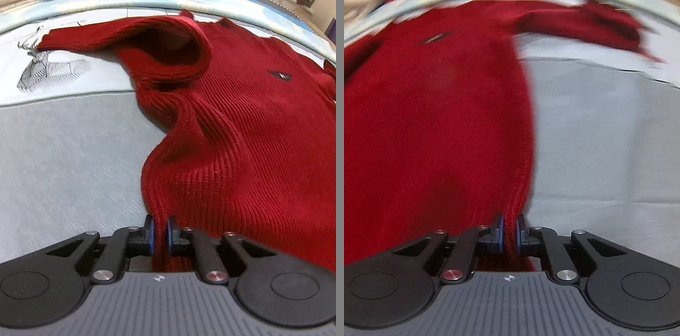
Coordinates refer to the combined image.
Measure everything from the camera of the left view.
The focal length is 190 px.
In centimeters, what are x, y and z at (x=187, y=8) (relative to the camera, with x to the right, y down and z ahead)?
(5.6, -41.4, 36.7)

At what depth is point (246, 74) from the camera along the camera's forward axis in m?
0.267

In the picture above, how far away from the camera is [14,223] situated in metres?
0.150

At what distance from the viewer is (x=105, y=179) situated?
18.3 cm

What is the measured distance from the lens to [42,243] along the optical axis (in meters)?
0.149

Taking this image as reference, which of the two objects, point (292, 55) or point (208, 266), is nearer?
point (208, 266)

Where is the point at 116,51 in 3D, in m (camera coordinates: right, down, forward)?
(-0.080, -0.183, 0.254)

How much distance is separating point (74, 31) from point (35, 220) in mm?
344

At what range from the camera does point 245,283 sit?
55mm

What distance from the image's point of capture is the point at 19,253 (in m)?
0.140

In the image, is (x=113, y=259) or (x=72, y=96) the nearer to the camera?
(x=113, y=259)

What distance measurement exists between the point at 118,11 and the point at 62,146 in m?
0.368

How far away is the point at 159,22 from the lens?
20.2cm

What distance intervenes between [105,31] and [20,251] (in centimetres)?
34.8

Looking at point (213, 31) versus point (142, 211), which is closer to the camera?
point (142, 211)

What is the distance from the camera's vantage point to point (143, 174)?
7.15 inches

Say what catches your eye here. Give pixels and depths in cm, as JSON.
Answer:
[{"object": "deer drawing", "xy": [37, 67], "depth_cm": 23.6}, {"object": "red knitted sweater", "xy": [256, 154], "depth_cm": 20.7}, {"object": "grey bed cover", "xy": [50, 168], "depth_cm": 17.9}]

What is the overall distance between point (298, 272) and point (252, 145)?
0.579ft
